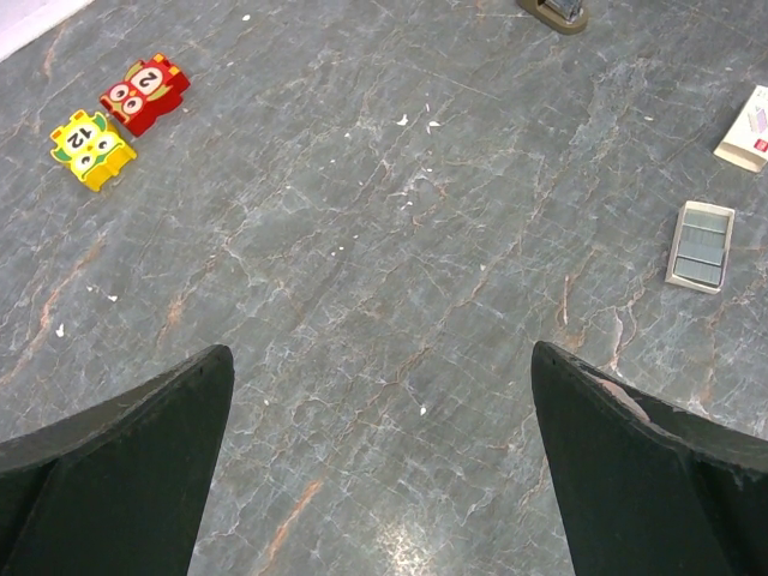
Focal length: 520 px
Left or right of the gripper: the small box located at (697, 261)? right
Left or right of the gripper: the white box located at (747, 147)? right
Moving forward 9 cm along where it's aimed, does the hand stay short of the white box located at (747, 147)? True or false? true
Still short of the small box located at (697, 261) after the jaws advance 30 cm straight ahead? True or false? false
